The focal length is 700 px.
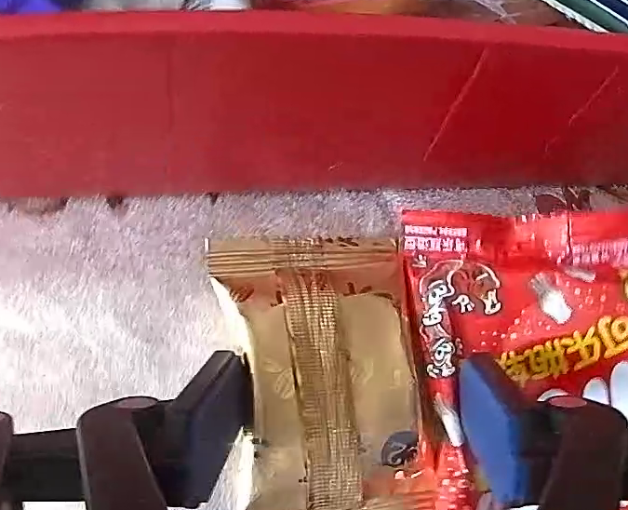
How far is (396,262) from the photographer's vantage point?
0.538ft

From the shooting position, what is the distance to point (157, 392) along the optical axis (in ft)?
0.542

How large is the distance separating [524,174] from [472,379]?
0.273ft

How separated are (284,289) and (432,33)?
0.064m

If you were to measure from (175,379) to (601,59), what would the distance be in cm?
12.5

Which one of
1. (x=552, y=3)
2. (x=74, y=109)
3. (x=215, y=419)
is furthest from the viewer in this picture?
(x=552, y=3)

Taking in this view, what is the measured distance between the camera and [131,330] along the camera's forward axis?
17.0cm

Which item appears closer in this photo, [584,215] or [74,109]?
[74,109]

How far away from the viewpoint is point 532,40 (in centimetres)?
13.6

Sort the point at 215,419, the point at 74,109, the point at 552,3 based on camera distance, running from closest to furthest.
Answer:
the point at 215,419
the point at 74,109
the point at 552,3

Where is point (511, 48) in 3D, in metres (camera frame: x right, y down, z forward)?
(0.041, -0.043, 0.137)

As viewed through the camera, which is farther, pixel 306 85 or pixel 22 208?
pixel 22 208

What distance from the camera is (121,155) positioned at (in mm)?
162

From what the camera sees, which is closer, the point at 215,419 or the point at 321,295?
the point at 215,419

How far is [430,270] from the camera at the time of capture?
165mm

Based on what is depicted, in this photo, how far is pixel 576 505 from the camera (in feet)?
0.245

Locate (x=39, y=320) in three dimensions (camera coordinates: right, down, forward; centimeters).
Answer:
(-7.0, 1.7, 16.7)

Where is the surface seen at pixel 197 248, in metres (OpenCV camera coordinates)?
(-0.031, -0.002, 0.182)

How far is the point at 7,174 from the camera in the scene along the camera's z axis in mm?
163

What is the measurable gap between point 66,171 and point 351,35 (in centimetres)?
8.1

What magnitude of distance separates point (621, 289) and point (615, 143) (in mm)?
42

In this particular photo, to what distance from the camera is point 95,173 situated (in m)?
0.168

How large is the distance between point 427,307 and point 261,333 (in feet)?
0.128
